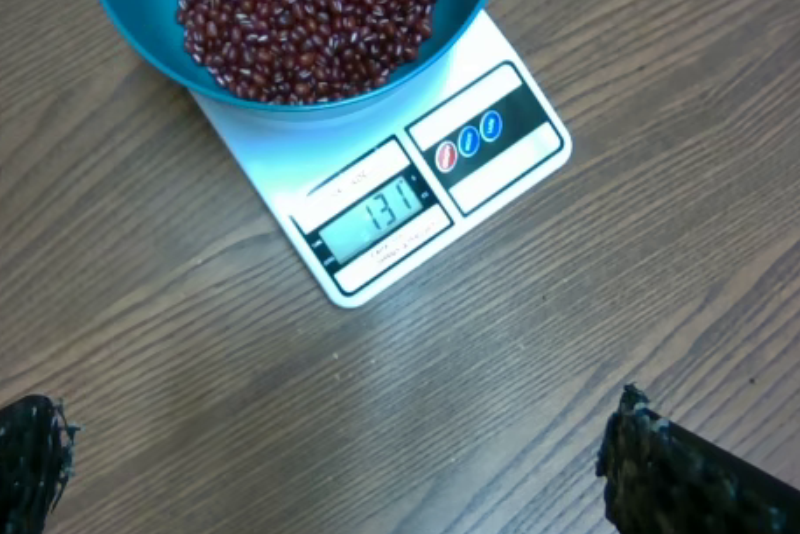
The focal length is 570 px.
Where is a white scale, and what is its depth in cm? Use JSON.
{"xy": [382, 177], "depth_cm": 29.0}
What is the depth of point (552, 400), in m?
0.296
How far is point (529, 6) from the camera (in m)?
0.323
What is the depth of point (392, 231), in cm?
29.0
